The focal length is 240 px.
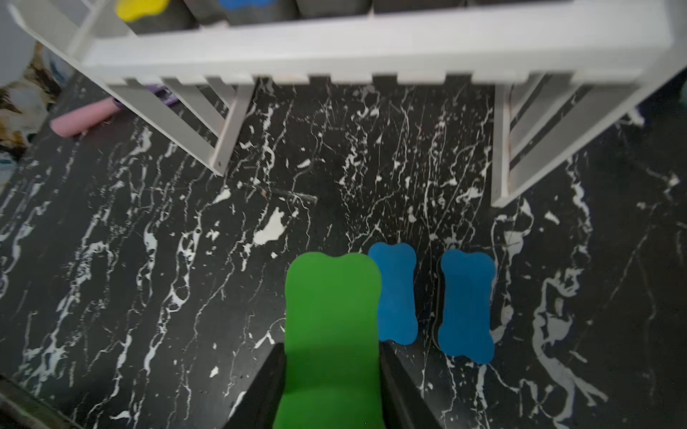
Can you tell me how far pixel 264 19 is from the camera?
0.12 metres

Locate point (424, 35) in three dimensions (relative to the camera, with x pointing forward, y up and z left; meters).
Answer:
(0.096, 0.068, -0.036)

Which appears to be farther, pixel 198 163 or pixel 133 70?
pixel 198 163

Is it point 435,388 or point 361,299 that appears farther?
point 435,388

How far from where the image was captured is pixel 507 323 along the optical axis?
0.18m

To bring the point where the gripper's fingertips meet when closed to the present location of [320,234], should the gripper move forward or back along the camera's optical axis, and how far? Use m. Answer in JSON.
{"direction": "forward", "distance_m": 0.139}

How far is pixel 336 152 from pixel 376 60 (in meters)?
0.15

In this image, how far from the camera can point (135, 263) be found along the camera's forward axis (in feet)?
0.91

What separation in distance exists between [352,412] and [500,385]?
15.6cm

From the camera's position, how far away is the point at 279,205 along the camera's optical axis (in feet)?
0.83

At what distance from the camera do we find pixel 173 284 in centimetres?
25.6

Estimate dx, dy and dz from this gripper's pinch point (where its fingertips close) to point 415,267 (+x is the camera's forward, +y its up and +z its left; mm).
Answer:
(110, 10, -70)

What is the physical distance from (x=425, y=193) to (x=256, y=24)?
175 millimetres

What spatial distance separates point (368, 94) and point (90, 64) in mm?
228

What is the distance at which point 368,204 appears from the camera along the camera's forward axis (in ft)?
0.76

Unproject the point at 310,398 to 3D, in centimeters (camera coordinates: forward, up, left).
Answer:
(8.1, -5.7, 0.8)

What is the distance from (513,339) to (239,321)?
0.23 metres

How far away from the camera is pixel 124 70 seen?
0.15m

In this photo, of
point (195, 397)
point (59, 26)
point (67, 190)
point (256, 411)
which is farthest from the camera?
point (67, 190)

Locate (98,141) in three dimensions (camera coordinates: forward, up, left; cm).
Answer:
(35.5, 10.5, 34.7)

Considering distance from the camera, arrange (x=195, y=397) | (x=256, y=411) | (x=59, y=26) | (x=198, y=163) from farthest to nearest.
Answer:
(x=198, y=163) → (x=195, y=397) → (x=59, y=26) → (x=256, y=411)

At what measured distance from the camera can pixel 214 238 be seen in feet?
0.85

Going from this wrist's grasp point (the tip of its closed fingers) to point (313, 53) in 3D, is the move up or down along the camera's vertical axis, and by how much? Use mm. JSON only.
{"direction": "up", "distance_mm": 119}

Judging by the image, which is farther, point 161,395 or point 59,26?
point 161,395

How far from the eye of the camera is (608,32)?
0.08 meters

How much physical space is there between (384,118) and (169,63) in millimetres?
190

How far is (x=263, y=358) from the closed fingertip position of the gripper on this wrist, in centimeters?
15.0
